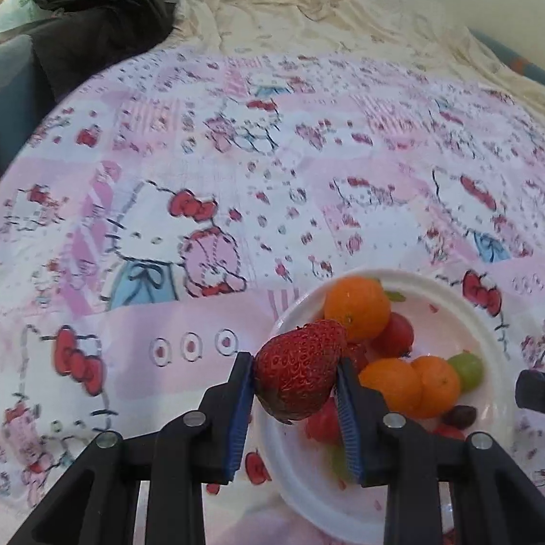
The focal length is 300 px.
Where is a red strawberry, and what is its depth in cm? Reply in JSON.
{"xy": [299, 376], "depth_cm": 10.9}
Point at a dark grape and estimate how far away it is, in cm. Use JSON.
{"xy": [459, 415], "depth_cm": 17.5}
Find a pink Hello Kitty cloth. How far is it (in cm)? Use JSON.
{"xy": [205, 182], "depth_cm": 25.4}
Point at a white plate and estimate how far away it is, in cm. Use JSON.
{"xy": [490, 336], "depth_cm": 20.3}
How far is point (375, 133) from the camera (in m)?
0.34
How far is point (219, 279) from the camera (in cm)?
19.7
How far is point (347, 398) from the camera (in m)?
0.09
